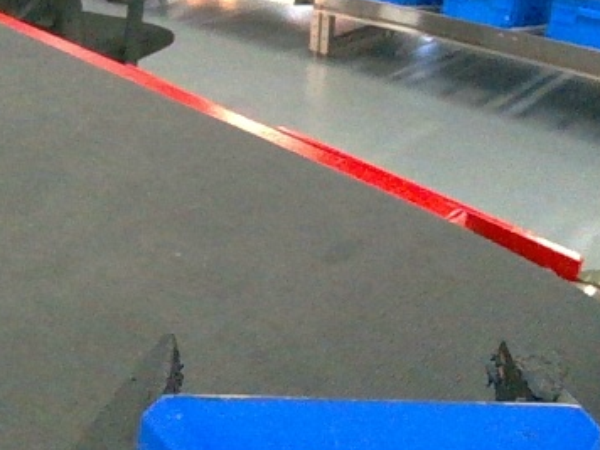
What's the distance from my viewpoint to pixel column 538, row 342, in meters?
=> 0.447 meters
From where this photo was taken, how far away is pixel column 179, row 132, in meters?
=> 0.707 meters
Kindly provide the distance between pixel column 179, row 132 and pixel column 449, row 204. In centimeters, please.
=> 28.9 centimeters
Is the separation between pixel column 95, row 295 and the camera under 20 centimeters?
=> no
